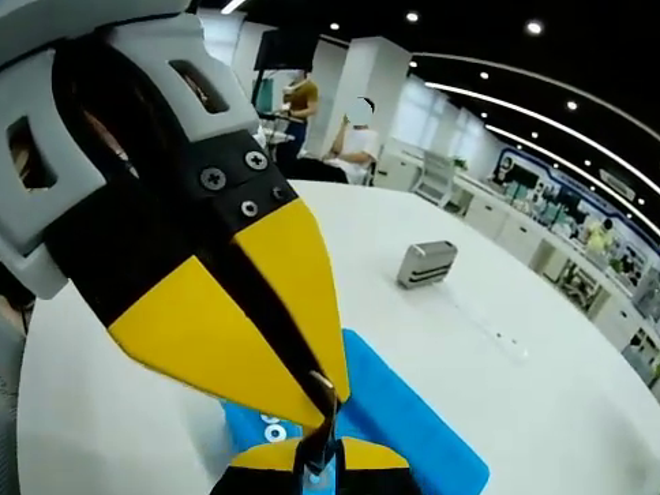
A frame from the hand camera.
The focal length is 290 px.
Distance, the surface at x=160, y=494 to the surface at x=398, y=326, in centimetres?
31.9
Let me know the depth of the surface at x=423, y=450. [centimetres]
17.0
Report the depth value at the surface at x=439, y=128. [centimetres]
509.9
